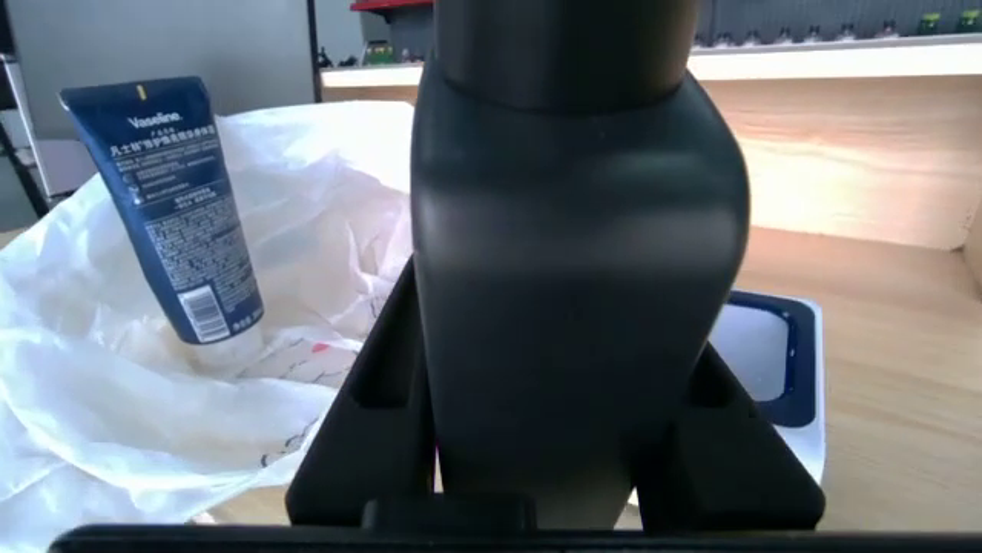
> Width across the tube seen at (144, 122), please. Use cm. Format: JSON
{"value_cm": 7.1}
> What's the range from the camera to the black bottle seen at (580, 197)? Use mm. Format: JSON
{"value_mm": 51}
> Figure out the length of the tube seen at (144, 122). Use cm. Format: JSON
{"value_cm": 20.2}
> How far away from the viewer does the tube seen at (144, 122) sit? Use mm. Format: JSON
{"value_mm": 321}
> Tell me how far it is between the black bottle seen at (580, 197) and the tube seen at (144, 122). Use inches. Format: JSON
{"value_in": 14.4}
